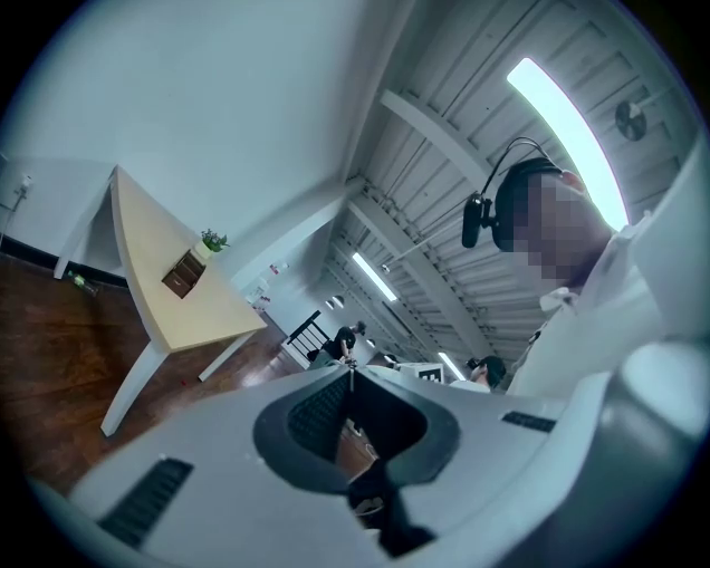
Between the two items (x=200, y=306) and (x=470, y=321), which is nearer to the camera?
(x=200, y=306)

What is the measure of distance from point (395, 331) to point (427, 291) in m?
2.254

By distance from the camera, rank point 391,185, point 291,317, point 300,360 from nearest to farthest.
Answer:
point 391,185 < point 300,360 < point 291,317

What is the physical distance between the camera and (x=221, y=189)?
98.1cm

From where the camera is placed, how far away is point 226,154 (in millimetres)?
779

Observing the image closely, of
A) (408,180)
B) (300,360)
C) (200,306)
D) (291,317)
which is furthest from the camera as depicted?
(291,317)

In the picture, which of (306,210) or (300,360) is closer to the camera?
(306,210)

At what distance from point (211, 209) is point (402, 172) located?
201.5 centimetres

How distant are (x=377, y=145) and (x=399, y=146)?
1.006 feet

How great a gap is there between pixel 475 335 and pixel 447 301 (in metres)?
0.889

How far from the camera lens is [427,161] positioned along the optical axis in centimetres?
146.2

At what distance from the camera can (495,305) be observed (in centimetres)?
199.8

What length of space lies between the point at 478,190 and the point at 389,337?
13.330ft

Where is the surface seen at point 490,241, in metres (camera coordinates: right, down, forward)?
(1.497, -0.467, 1.534)

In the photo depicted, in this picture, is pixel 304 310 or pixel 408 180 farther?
pixel 304 310

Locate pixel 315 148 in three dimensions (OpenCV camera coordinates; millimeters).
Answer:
(-380, -1299, 1335)

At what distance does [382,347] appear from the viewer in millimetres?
4477

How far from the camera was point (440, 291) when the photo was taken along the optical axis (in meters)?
2.453

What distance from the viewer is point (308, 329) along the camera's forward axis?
4267mm

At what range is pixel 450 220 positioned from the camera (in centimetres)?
177.2

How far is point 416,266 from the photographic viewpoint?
2.415 metres

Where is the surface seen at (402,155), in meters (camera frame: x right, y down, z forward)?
(0.538, -1.457, 1.595)

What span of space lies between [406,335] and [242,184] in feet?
14.863
